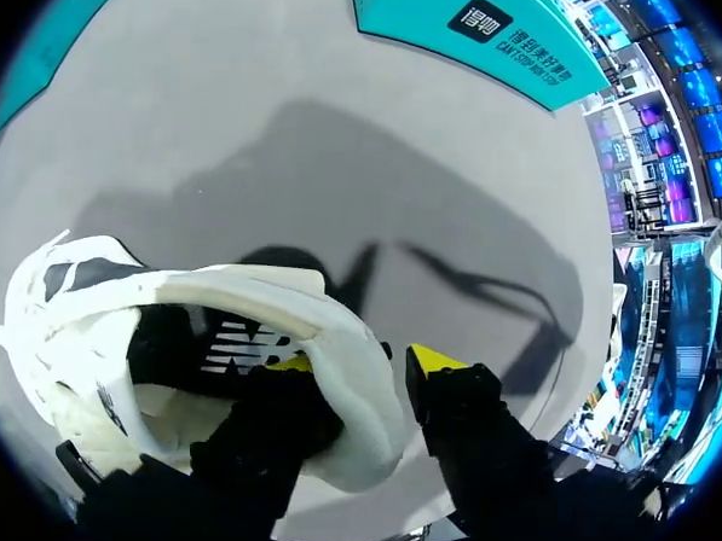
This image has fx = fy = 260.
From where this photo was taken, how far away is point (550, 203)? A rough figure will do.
27 cm
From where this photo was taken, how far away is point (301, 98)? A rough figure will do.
16 cm
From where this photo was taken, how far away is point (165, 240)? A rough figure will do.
13 cm
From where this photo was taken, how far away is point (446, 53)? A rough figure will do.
20 cm
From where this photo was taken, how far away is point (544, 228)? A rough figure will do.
26 cm
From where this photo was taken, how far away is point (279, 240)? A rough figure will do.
16 cm
